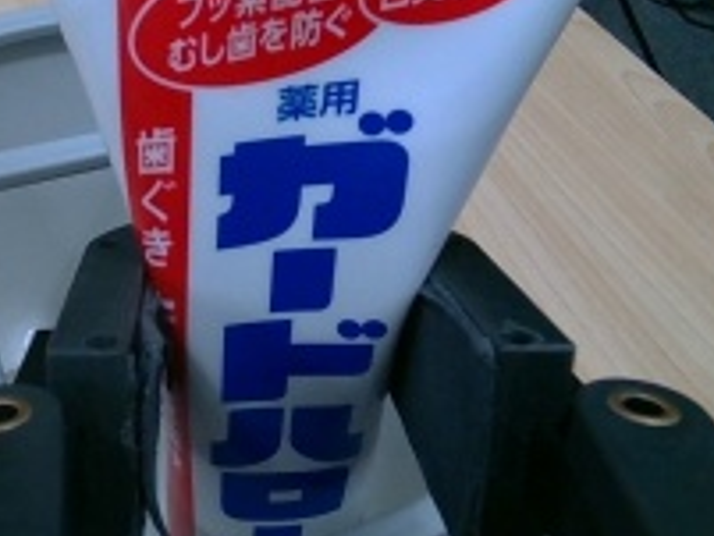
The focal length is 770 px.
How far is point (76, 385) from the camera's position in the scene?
0.068 metres

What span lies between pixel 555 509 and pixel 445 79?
0.042 meters

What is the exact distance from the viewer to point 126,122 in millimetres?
64

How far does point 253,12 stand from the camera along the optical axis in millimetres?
59

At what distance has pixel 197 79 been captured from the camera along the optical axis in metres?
0.062

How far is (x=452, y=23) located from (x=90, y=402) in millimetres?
46

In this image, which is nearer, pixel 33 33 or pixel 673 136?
pixel 33 33

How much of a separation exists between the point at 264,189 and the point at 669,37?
173.7 centimetres

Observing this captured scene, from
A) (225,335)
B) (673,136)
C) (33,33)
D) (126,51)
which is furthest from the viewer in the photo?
(673,136)

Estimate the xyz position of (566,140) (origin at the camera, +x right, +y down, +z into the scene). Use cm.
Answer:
(8.4, -5.3, 33.8)

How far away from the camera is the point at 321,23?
0.060 m

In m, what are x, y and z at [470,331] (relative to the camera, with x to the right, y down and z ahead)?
(0.010, 0.006, 0.078)

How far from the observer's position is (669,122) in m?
0.361

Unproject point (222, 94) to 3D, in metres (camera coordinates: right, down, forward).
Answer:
(-0.011, -0.015, 0.063)

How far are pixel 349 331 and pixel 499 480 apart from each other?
20 millimetres

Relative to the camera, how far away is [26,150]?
0.409 feet

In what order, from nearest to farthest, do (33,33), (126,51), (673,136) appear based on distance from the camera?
(126,51) → (33,33) → (673,136)

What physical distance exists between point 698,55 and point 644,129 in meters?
1.418

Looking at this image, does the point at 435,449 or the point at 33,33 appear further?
the point at 33,33

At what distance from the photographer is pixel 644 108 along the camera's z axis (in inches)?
14.28

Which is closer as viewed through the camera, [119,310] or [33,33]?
[119,310]

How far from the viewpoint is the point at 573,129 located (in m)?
0.343

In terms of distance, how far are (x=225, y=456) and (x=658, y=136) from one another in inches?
12.16
